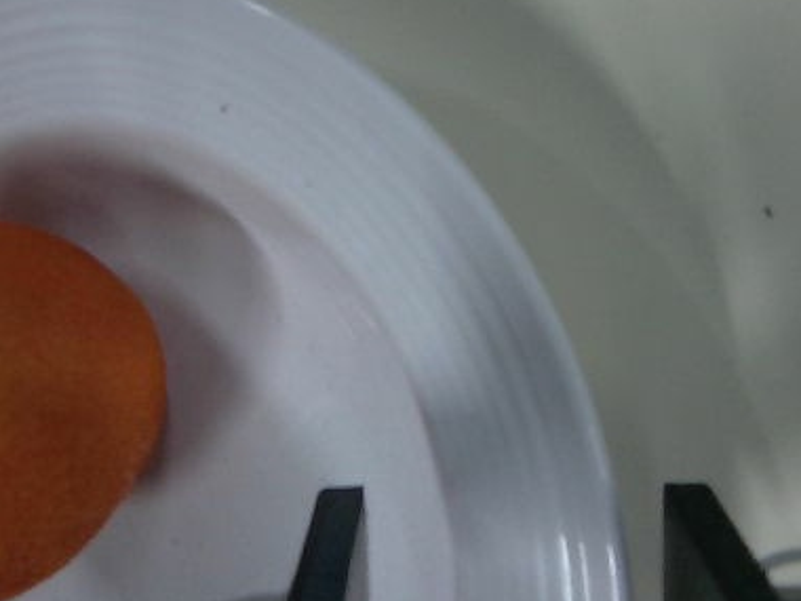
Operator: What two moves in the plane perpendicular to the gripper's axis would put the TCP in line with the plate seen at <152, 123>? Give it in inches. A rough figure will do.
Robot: Go 3 in to the left and 3 in up.
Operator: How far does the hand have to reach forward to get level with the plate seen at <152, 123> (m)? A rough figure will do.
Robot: Something like 0.03 m.
